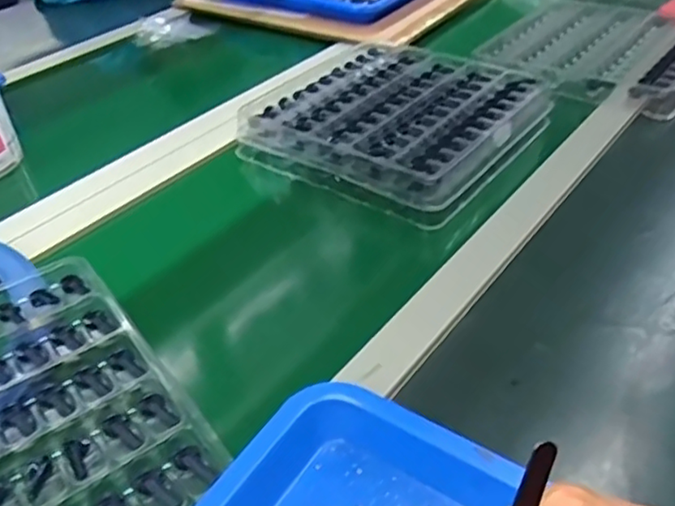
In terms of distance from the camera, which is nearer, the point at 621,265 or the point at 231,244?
the point at 621,265

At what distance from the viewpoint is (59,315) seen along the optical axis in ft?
1.516

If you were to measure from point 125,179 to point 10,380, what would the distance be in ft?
1.191

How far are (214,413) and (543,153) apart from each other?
70.7 cm

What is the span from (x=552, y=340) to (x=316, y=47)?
656 mm

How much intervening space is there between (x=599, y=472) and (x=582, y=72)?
0.530 meters

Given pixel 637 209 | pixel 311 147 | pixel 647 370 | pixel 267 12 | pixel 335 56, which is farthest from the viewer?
pixel 267 12

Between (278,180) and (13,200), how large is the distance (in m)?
0.307

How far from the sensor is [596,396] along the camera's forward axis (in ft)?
1.395

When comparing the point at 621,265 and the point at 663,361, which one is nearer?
the point at 663,361

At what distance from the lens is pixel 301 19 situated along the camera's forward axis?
95.4 centimetres

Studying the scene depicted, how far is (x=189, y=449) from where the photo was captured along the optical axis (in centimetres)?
37.8

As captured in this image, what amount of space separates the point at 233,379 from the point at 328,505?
74.9cm

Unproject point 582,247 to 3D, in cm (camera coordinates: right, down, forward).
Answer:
(19.7, -0.4, 51.0)

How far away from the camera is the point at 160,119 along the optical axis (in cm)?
156.9

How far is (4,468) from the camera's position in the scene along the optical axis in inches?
14.54

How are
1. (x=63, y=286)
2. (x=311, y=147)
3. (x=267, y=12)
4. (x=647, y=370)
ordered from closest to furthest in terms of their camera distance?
(x=647, y=370) → (x=63, y=286) → (x=311, y=147) → (x=267, y=12)

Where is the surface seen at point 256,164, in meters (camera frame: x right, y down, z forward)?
(-0.087, -0.096, 0.687)

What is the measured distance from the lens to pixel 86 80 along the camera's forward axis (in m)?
1.428

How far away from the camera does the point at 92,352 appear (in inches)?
17.21

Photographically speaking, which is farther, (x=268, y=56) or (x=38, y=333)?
(x=268, y=56)

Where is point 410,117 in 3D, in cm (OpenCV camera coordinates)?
(7.5, -14.0, 65.9)

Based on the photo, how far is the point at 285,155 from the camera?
649 mm
